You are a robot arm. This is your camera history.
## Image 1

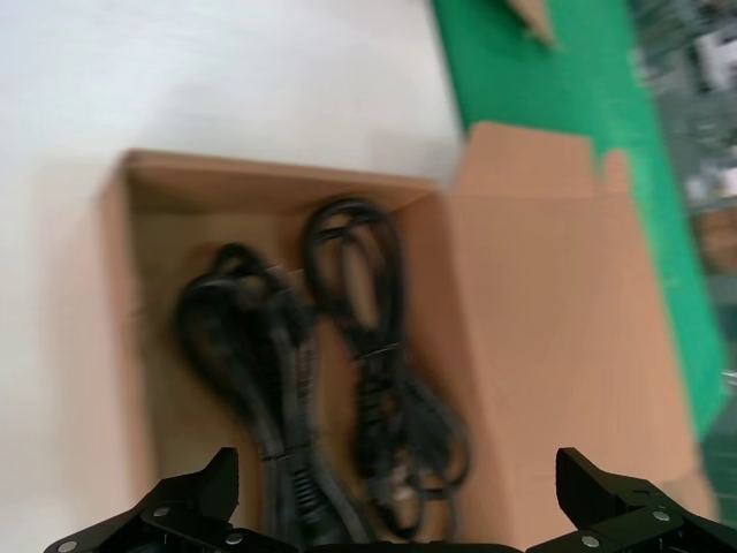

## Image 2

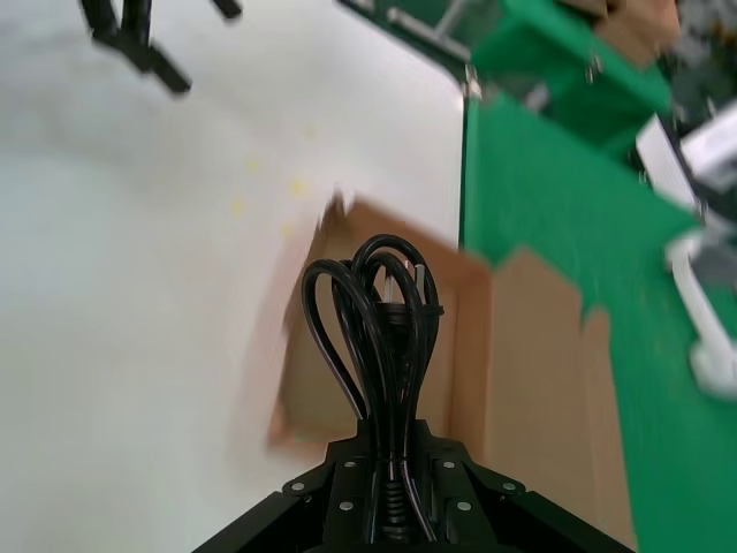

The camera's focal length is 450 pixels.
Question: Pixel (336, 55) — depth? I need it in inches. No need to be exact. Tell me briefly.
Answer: Approximately 24 in.

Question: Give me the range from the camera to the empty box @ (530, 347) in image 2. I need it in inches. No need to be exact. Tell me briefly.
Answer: Somewhere near 19 in.

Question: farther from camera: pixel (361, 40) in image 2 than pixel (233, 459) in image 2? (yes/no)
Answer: Yes.

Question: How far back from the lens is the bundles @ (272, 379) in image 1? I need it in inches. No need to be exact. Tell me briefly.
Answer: 8 in, roughly.

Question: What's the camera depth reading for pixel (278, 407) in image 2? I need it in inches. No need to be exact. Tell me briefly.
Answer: Roughly 15 in from the viewpoint.

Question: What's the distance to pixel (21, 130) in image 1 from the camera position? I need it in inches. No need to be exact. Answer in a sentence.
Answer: It's about 7 in away.

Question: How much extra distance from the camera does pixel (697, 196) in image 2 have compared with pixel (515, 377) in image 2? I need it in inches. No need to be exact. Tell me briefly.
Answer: Estimated 59 in.

